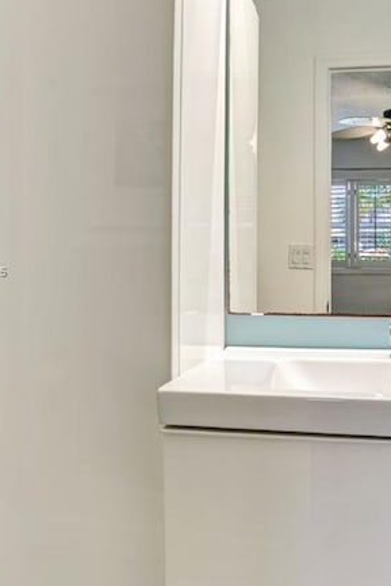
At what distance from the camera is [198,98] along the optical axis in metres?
1.49

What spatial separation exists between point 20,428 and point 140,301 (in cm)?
37

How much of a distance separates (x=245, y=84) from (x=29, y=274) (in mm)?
711

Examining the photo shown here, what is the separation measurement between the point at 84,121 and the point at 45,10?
237 millimetres

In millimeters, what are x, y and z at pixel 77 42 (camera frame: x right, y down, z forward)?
(-227, -490, 1375)

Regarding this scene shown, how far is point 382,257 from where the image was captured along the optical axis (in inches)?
63.7

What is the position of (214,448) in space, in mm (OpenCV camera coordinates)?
(34, 258, 1169)

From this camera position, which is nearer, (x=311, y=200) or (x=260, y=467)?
(x=260, y=467)

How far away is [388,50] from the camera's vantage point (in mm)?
1596

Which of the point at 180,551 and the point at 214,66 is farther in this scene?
the point at 214,66

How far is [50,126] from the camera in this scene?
140 cm

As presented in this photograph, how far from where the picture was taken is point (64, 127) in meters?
1.39

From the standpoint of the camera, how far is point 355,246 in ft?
5.35

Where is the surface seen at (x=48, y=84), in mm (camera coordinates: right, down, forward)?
(-288, -413, 1400)

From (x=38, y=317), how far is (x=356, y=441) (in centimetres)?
68

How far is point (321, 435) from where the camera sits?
1114 millimetres

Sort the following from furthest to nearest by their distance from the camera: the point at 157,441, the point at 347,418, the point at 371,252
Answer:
the point at 371,252 → the point at 157,441 → the point at 347,418

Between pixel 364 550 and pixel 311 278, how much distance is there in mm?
729

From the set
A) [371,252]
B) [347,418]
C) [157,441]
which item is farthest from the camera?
[371,252]

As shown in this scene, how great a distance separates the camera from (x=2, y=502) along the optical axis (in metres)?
1.48

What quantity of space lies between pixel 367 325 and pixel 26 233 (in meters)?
0.80

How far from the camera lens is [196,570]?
1.19m

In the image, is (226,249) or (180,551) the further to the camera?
(226,249)
